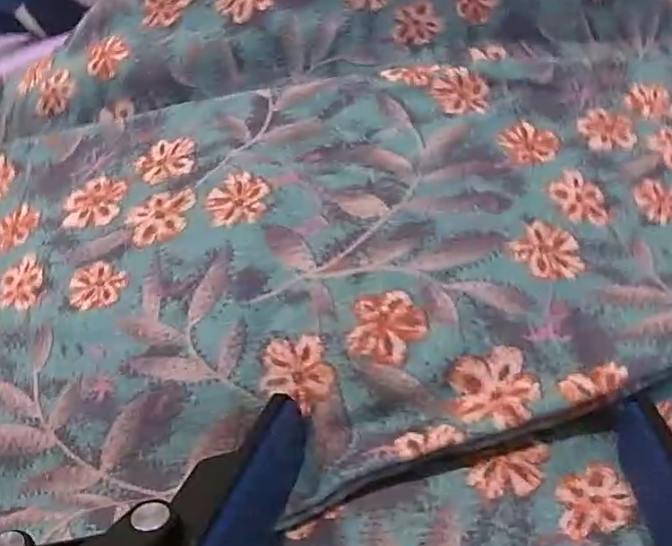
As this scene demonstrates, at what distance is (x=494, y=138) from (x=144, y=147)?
109mm

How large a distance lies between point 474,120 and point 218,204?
7.9cm

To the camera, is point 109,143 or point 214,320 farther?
point 109,143

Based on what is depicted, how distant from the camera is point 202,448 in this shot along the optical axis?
0.105 metres

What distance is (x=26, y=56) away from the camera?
0.861 feet

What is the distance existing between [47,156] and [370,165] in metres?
0.112

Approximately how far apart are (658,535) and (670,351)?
0.046 metres

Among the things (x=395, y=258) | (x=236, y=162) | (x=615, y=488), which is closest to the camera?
(x=615, y=488)

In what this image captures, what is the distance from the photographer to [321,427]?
0.107 m

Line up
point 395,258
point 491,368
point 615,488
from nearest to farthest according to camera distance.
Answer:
point 615,488
point 491,368
point 395,258

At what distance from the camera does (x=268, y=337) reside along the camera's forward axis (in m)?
0.122

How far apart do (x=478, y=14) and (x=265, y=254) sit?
0.377ft

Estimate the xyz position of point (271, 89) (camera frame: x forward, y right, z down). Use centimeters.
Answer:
(17.4, -2.3, -5.9)

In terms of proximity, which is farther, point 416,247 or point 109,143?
point 109,143

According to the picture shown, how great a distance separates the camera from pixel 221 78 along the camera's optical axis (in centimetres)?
17.4

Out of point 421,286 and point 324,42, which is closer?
point 421,286

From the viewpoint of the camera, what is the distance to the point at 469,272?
0.419ft

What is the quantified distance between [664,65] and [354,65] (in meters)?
0.116

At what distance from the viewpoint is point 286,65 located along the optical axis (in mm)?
175

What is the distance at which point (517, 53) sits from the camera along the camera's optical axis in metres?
0.174

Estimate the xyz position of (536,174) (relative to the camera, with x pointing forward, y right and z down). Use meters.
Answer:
(0.145, 0.055, -0.028)

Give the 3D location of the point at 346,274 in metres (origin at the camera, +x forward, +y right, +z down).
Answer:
(0.131, 0.002, 0.000)

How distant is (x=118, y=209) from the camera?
152 mm
